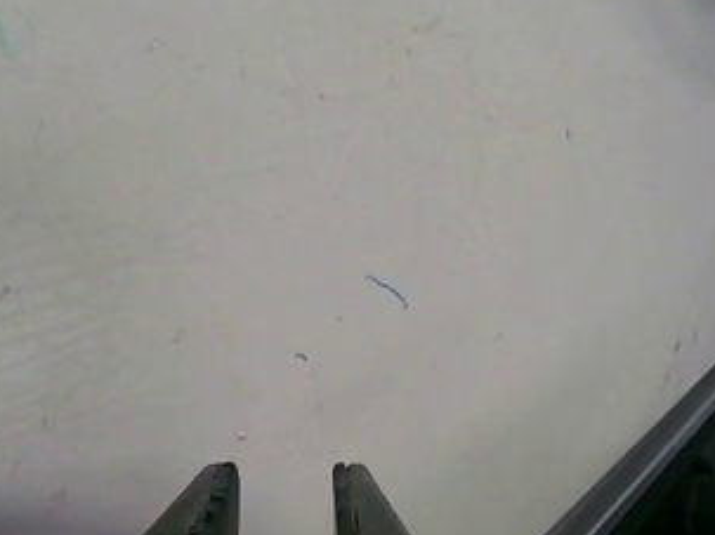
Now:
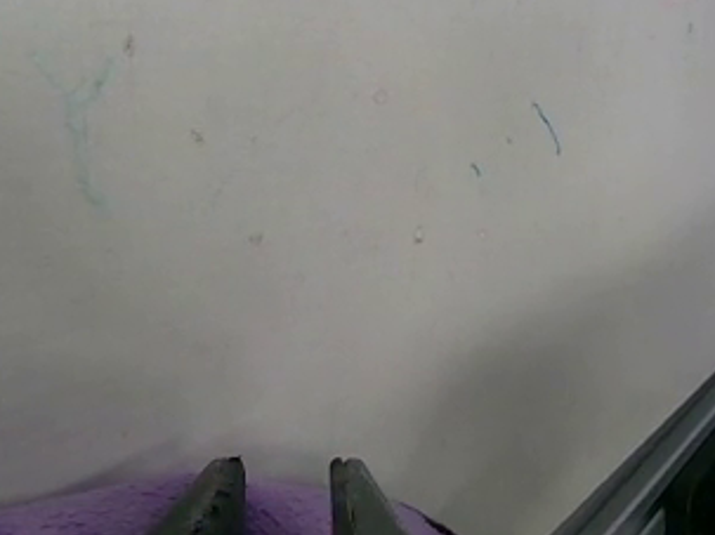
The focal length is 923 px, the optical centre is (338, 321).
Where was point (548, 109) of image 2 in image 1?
[386, 274]
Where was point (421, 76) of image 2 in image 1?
[224, 303]
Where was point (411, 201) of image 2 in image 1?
[228, 408]
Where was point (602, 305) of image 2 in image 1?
[484, 418]
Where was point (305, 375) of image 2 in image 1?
out of view
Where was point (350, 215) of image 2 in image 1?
[159, 443]
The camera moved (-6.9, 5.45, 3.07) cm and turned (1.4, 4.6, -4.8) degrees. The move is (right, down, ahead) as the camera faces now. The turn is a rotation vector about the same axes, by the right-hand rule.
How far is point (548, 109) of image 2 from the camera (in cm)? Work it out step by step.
In image 1: (386, 274)
Lens distortion: small
Corrected for the turn = (386, 274) rotated by (-1.4, -4.6, 4.8) degrees = (315, 298)
Parallax in x = 315 − 548 = -233 px
Pixels from centre = 315 − 338 = -23 px
Depth = (focal length × move right − pixels from centre × move ahead) / parallax = (923 × (-6.9) − (-23) × 3.07) / (-233) = (-6368.7 − (-70.61)) / (-233) = -6298.09 / (-233) = 27.0 cm
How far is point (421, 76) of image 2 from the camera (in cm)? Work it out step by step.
In image 1: (224, 303)
Lens distortion: small
Corrected for the turn = (224, 303) rotated by (-1.4, -4.6, 4.8) degrees = (149, 313)
Parallax in x = 149 − 421 = -272 px
Pixels from centre = 149 − 338 = -189 px
Depth = (focal length × move right − pixels from centre × move ahead) / parallax = (923 × (-6.9) − (-189) × 3.07) / (-272) = (-6368.7 − (-580.23)) / (-272) = -5788.47 / (-272) = 21.3 cm
